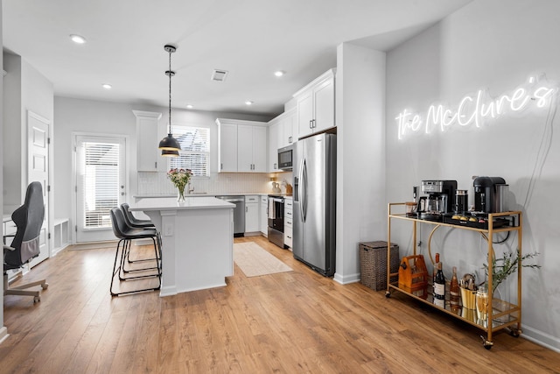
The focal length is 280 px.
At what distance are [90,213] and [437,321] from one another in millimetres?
5928

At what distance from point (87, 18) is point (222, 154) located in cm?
361

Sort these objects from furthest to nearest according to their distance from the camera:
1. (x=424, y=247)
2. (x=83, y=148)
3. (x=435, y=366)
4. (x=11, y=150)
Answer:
(x=83, y=148), (x=11, y=150), (x=424, y=247), (x=435, y=366)

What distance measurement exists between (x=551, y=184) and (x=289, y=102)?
4.45m

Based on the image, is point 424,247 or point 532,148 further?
point 424,247

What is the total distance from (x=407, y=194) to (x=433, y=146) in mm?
605

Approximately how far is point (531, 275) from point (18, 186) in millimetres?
5594

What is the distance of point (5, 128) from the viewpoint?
3.65m

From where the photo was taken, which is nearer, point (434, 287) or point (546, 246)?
point (546, 246)

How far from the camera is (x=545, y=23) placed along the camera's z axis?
2057 mm

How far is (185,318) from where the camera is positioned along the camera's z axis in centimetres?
248

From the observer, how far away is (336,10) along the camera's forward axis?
2674 millimetres

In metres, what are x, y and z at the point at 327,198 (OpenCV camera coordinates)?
(0.59, 0.14, 3.54)

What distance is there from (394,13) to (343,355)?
2.98 m

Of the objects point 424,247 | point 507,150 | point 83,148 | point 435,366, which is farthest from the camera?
point 83,148

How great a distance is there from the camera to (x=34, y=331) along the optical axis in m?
2.27

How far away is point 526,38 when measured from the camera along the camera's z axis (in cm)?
216

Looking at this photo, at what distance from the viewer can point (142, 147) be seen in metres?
5.68

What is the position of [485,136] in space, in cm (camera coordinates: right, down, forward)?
(177, -44, 246)

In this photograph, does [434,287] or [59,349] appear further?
[434,287]

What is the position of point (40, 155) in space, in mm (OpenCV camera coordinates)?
(-3553, -468, 4230)

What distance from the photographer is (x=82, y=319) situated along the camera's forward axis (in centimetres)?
247

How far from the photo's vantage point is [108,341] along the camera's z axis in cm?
213
